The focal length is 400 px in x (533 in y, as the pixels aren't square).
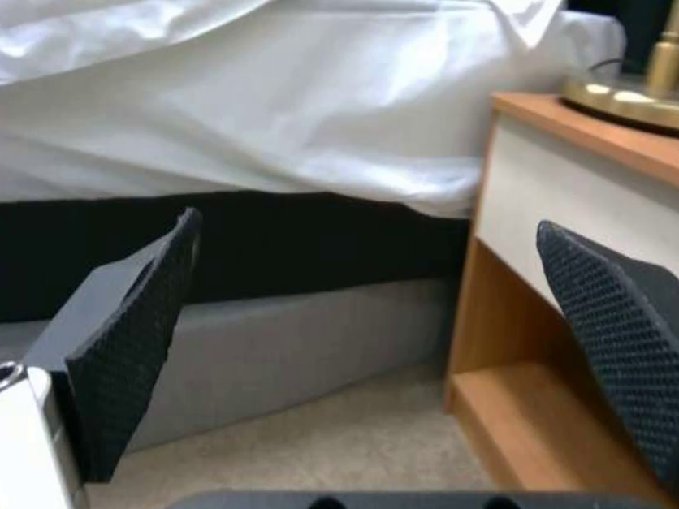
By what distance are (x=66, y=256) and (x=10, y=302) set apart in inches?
3.26

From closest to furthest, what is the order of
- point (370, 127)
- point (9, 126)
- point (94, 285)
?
point (94, 285)
point (9, 126)
point (370, 127)

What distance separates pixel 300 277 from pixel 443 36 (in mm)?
332

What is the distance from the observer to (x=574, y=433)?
25.07 inches

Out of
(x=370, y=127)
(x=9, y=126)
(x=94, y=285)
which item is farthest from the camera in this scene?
(x=370, y=127)

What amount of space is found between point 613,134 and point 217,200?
1.504 ft

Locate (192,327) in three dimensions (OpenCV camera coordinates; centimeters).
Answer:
(-21.5, 8.0, 57.6)

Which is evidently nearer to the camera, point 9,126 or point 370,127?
point 9,126

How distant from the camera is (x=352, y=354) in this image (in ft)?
2.37

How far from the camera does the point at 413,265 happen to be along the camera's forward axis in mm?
682

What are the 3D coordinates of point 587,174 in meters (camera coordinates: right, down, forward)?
(0.250, -0.060, 0.394)

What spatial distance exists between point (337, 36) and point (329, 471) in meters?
0.48

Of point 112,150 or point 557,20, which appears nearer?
point 112,150

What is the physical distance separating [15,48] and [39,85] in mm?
32

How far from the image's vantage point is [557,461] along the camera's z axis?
595 mm

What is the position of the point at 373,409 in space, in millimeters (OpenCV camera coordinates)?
(61, 213, 729)

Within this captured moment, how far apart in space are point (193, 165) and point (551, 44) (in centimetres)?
52.2

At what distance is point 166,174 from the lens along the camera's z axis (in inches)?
19.04

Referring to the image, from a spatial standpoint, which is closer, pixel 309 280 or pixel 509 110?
pixel 509 110

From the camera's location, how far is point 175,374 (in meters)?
0.59

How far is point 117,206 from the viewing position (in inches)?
19.47

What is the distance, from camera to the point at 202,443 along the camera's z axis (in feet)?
2.10

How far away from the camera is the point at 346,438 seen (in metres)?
0.68
